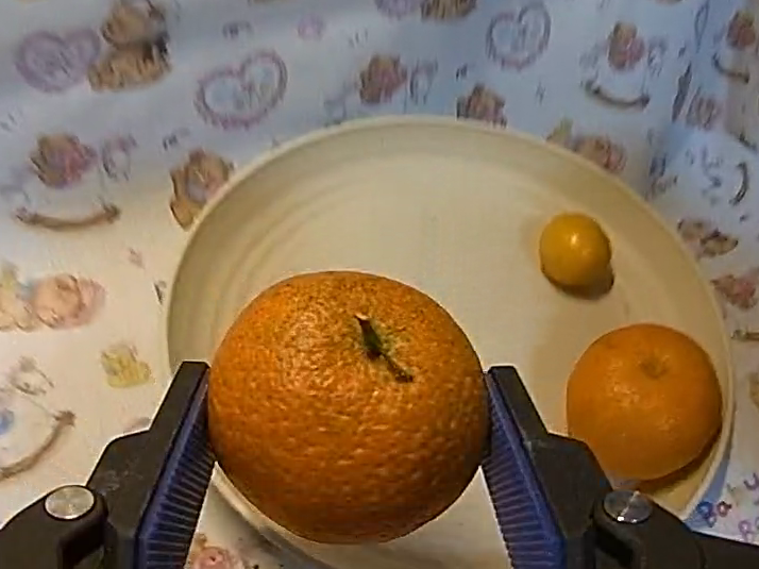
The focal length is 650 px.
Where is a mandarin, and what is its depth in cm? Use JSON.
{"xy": [347, 390], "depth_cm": 9.0}
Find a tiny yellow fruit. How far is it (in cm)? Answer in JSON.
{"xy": [571, 241], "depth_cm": 23.1}
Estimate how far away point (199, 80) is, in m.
0.227
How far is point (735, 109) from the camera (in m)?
0.367
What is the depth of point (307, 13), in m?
0.229
